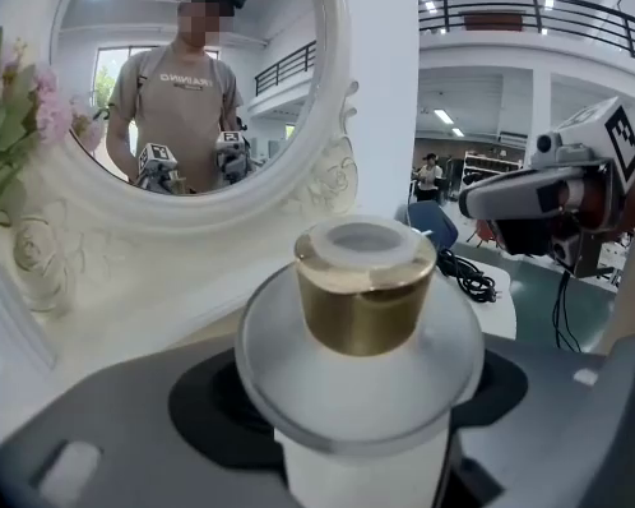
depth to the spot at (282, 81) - 371.2 centimetres
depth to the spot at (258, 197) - 29.6 centimetres
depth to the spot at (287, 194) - 33.6 centimetres
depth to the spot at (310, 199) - 37.9 centimetres
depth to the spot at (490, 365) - 5.5 centimetres
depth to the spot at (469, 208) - 11.9 centimetres
